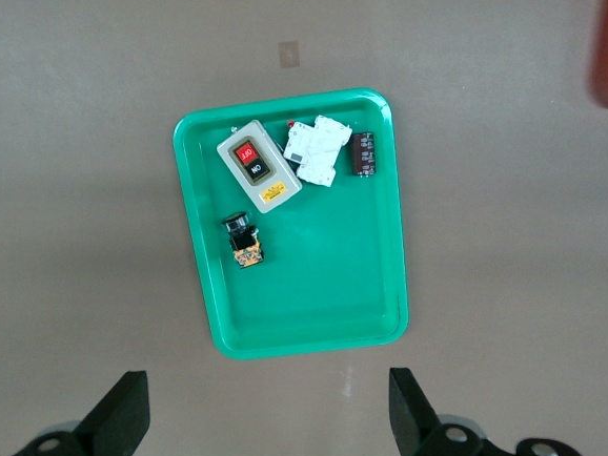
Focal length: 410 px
| pixel (80,353) distance from viewpoint | 23.2 in |
| pixel (71,355) distance from viewpoint | 23.2 in |
| pixel (258,33) distance from viewpoint | 19.0 in |
| pixel (552,303) distance from viewpoint | 22.1 in |
| pixel (545,162) distance from viewpoint | 20.3 in |
| pixel (391,156) distance from viewpoint | 19.6 in |
| measured depth of pixel (315,437) | 24.3 in |
| pixel (552,303) / pixel (391,156) distance | 12.1 in |
